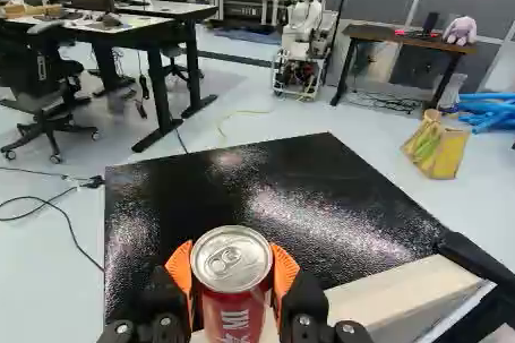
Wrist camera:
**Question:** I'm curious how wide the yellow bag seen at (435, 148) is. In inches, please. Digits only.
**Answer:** 15.0

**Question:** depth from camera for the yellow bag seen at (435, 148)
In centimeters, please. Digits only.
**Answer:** 183.7

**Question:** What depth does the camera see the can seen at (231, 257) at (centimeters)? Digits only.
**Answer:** 18.3

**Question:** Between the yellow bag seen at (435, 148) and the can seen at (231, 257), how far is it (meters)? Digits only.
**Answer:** 2.201

